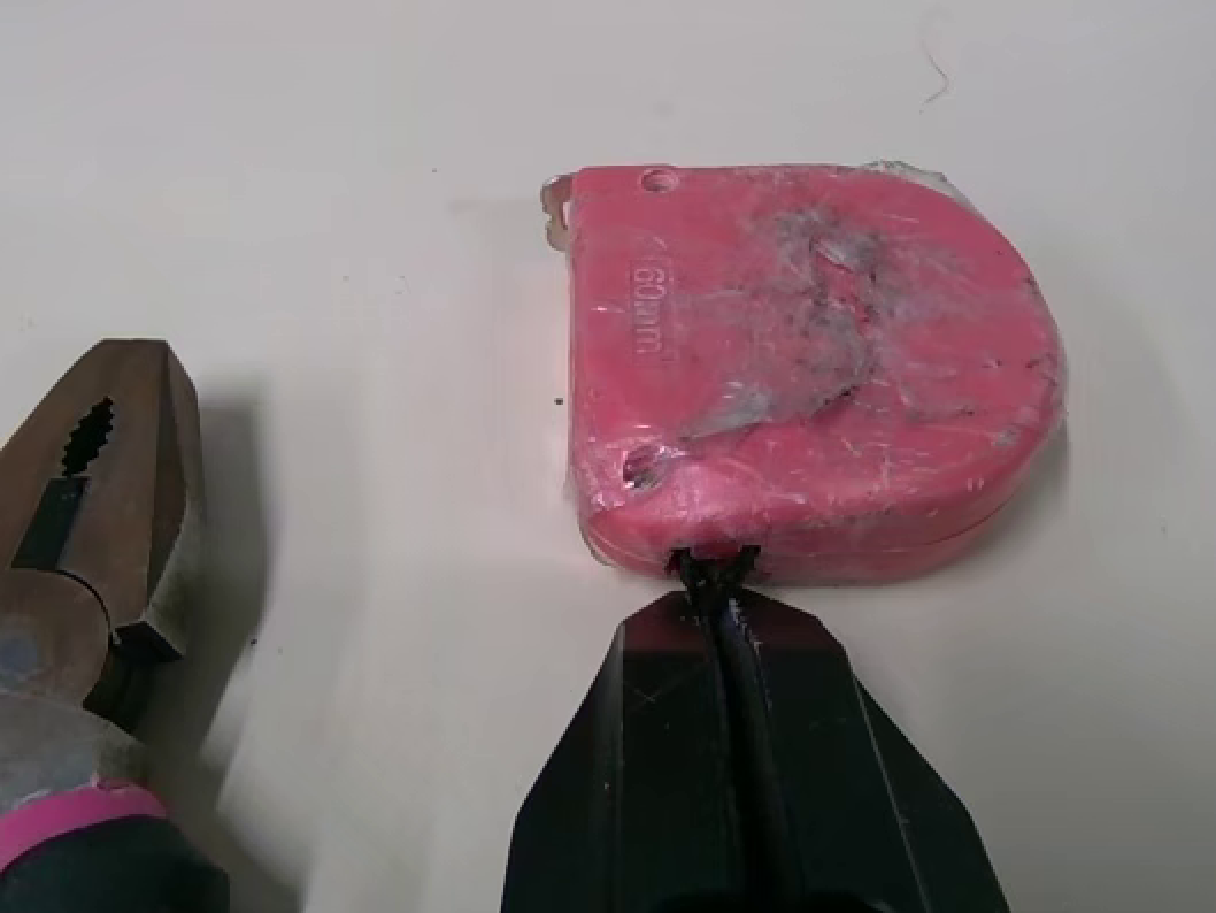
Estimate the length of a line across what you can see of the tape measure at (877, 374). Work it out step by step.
Real span ≈ 5.6 cm
Endpoints: (568, 374), (1065, 374)
Apparent span = 1065 - 568 = 497 px
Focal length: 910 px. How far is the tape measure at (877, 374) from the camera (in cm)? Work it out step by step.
Distance from the camera = focal length · real span / apparent span = 910 · 5.6 / 497 = 10.3 cm
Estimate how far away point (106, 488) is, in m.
0.095
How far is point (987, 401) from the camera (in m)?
0.098
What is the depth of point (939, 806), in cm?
6.6
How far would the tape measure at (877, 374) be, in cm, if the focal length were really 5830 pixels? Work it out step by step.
Distance from the camera = focal length · real span / apparent span = 5830 · 5.6 / 497 = 65.7 cm
